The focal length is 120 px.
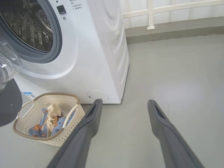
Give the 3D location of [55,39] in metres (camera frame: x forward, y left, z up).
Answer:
(0.409, 0.196, 0.155)

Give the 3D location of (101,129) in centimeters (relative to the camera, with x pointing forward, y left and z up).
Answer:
(51.2, 4.5, -20.4)

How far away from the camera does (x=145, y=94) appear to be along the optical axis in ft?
1.939

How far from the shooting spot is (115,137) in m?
0.468

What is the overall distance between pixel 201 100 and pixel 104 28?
505mm

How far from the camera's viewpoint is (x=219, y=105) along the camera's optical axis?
429 mm

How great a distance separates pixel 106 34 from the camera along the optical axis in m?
0.409

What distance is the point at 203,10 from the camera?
0.947 m

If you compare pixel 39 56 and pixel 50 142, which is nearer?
pixel 50 142

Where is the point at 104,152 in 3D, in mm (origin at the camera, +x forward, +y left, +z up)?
(438, 29, -261)

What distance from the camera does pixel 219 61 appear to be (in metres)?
0.612

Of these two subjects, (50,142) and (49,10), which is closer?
(49,10)

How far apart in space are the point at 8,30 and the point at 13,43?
66 millimetres

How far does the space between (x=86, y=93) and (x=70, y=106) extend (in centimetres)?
11.5

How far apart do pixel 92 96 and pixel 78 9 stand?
0.369m

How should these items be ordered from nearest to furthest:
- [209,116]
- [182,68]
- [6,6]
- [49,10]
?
1. [49,10]
2. [209,116]
3. [6,6]
4. [182,68]

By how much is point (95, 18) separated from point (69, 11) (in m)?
0.076

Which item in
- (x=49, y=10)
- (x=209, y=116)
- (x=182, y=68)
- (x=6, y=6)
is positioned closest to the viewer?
(x=49, y=10)

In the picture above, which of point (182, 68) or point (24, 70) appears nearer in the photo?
point (24, 70)

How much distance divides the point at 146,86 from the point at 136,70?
0.169 meters

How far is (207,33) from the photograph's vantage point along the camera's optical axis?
2.807 ft

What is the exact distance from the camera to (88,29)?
1.129 ft

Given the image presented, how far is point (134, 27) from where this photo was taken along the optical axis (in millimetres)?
1167
